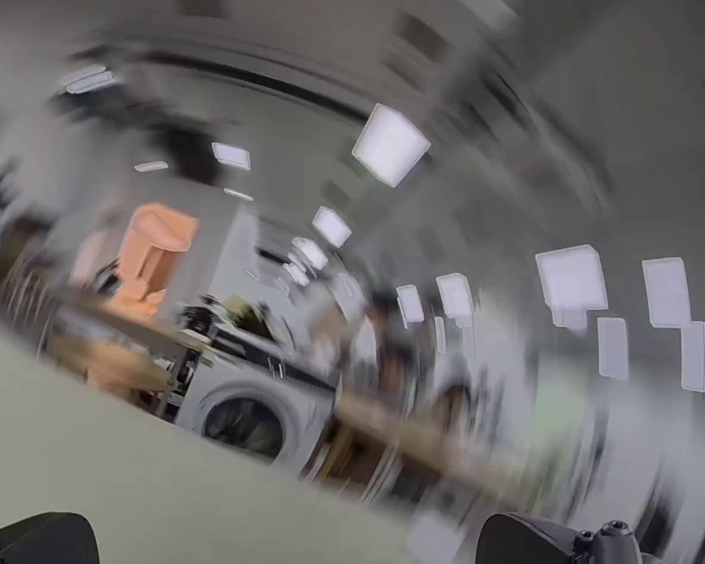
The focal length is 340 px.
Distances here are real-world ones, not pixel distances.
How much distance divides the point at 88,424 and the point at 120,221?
20.016 ft

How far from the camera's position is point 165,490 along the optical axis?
42.3cm

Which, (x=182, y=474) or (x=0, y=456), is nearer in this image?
(x=0, y=456)

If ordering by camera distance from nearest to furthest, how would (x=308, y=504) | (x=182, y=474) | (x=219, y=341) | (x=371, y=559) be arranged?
(x=182, y=474), (x=371, y=559), (x=308, y=504), (x=219, y=341)

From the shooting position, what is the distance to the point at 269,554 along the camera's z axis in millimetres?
431

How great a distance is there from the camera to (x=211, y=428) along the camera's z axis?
3.907ft

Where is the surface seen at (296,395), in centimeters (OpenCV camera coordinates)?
(-21.9, 45.1, 128.0)

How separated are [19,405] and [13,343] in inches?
11.07

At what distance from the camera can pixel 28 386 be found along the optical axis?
39.0 centimetres

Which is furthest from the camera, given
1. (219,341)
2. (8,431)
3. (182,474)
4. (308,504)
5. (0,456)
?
(219,341)

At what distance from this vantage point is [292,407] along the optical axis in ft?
4.162

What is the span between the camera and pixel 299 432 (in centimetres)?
126.6

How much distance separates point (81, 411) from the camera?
18.23 inches

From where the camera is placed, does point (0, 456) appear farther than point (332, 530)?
No

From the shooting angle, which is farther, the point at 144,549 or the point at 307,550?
the point at 307,550

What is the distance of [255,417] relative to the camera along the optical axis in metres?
1.248

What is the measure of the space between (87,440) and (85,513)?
189mm

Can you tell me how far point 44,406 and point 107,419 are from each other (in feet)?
0.492

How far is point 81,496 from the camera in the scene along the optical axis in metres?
0.267

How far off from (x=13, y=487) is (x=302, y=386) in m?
1.139

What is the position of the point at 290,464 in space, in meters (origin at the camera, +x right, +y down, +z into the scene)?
(-0.241, 0.755, 1.244)

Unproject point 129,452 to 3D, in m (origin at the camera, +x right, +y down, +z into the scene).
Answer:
(-0.396, 0.296, 0.456)

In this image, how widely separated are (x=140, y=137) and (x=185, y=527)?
6.948 meters
